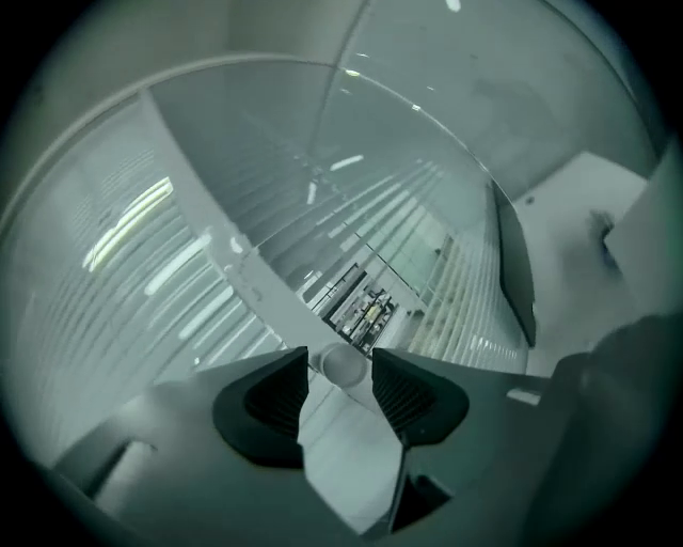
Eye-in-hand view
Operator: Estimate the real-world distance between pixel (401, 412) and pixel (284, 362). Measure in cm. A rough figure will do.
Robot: Approximately 6 centimeters.
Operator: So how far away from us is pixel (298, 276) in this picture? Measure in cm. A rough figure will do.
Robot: 16 centimeters, roughly.
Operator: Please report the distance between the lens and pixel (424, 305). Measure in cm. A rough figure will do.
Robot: I'd estimate 20 centimeters.
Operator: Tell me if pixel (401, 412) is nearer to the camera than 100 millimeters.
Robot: yes
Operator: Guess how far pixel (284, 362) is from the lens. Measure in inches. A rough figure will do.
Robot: Looks like 3 inches.
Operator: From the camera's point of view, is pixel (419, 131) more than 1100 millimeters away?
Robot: no
